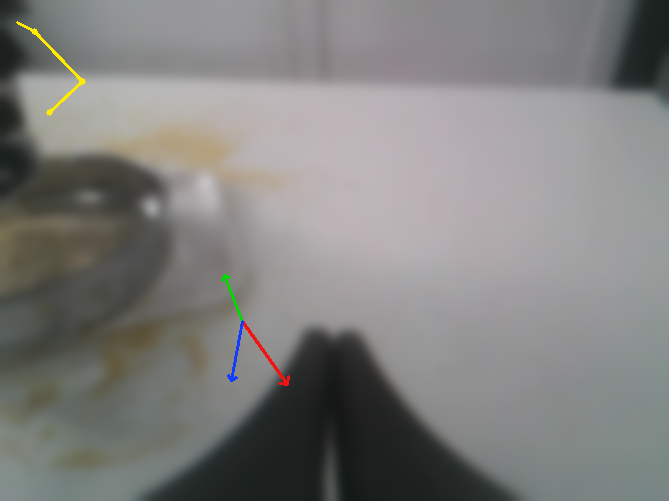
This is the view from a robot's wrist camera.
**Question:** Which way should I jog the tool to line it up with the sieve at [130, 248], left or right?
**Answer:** left

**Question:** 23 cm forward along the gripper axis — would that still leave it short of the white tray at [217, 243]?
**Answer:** yes

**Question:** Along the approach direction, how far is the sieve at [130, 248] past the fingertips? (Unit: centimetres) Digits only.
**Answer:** 20.6

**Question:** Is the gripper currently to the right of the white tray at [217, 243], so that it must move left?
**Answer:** yes

